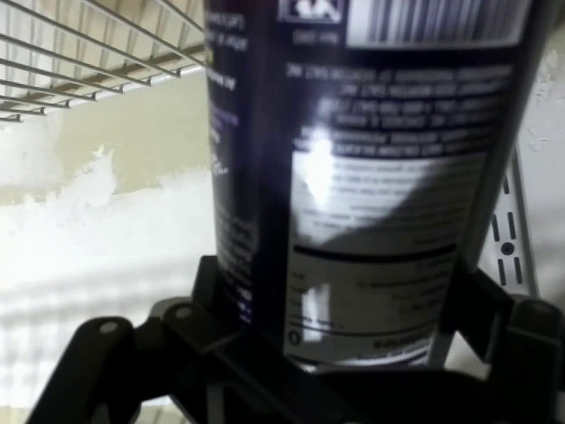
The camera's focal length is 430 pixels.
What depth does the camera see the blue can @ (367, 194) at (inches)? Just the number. 3.7
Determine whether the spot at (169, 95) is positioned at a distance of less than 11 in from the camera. no
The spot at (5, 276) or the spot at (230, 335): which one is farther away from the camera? spot at (5, 276)
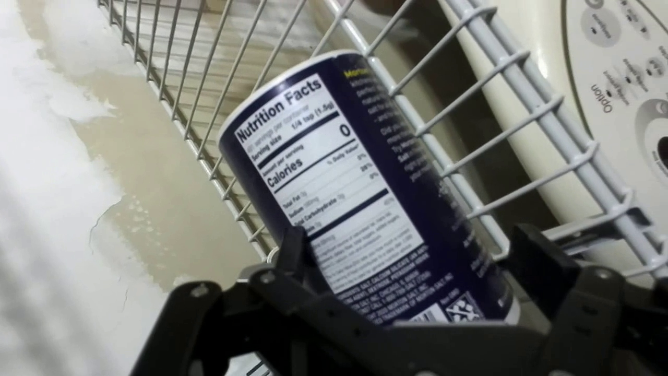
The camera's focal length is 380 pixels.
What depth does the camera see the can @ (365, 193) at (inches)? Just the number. 5.8
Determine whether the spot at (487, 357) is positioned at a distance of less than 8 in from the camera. yes
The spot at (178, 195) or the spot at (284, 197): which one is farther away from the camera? spot at (178, 195)
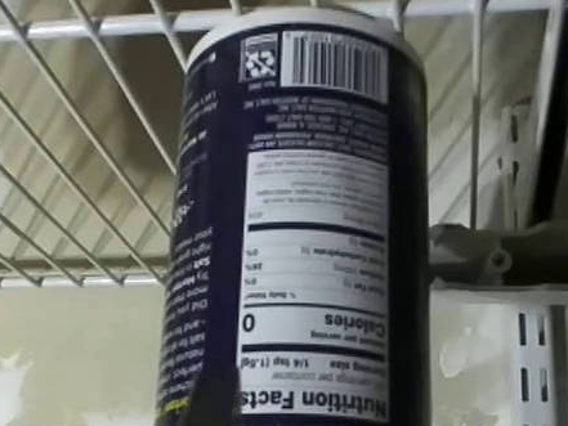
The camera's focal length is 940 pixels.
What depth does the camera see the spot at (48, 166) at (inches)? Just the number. 16.9
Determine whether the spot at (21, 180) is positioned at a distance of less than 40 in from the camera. yes
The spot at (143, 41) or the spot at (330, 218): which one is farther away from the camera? spot at (143, 41)
